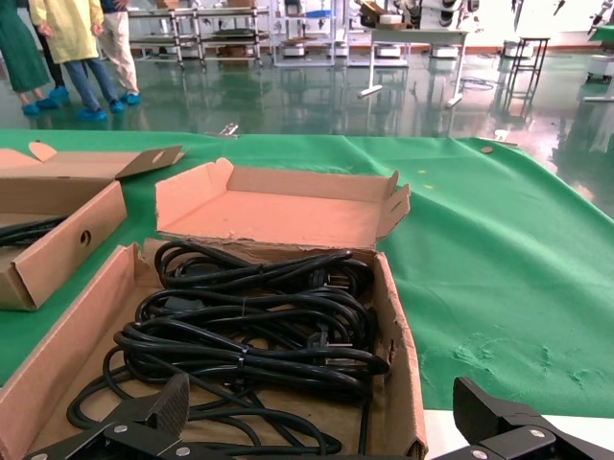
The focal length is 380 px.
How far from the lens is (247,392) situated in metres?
0.26

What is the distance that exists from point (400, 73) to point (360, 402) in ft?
14.72

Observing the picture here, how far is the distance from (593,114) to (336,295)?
3713 millimetres

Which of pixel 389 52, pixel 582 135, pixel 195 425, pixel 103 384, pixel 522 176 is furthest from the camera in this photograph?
pixel 389 52

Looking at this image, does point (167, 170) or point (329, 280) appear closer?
point (329, 280)

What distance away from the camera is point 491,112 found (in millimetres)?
3091

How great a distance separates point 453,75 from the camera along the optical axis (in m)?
4.04

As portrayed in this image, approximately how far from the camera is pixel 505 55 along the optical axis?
429.1 centimetres

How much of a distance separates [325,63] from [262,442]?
193.59 inches

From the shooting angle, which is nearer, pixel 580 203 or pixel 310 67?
pixel 580 203

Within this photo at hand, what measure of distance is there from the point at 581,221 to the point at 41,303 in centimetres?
59.0

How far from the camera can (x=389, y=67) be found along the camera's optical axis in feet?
14.48

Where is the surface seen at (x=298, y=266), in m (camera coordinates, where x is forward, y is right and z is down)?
(0.322, -0.009, 0.030)

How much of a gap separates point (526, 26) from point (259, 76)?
2888 mm

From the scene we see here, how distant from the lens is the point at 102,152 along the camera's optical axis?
0.67 m

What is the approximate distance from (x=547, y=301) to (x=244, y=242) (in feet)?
0.94

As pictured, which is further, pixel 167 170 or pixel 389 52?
pixel 389 52

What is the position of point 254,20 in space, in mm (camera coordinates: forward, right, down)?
(4519, -656, -2559)

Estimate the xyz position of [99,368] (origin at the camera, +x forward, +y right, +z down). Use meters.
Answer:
(0.287, -0.162, 0.106)

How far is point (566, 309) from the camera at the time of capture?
1.091ft

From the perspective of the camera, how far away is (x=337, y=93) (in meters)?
3.67

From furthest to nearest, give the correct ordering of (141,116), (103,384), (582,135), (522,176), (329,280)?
(141,116), (582,135), (522,176), (329,280), (103,384)

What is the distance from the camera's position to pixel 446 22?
2.73 m
